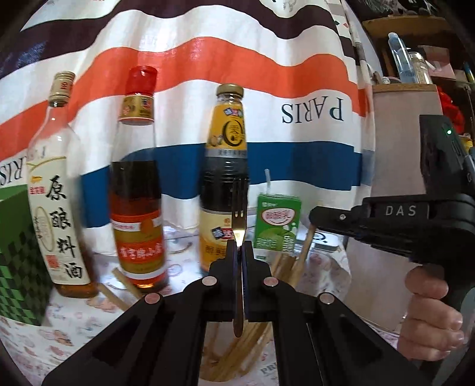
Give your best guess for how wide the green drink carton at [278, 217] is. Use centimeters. About 6.2 centimeters, judging by the image.
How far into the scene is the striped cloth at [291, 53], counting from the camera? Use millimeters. Roughly 233 millimeters.
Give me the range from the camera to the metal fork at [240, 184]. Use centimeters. It's 19.4 centimeters away.
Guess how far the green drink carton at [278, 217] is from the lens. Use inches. It's about 10.1 inches away.
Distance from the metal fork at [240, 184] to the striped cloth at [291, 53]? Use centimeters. Somewhere around 25.8 centimeters.
